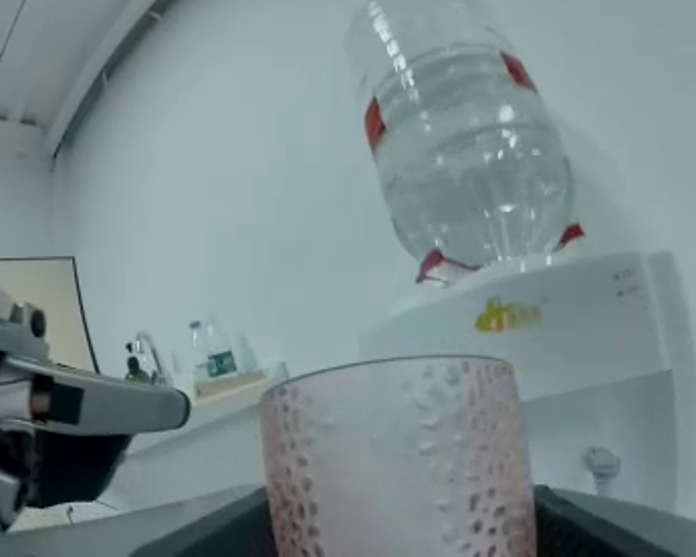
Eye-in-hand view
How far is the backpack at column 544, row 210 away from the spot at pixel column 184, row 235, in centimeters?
Not found.
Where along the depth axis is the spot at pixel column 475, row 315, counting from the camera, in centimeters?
23.4 cm.
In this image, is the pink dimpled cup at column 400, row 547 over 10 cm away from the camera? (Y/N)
N.
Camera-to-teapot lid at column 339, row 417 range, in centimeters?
Not found.
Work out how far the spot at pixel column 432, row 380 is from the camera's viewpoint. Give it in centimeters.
5.9 cm.
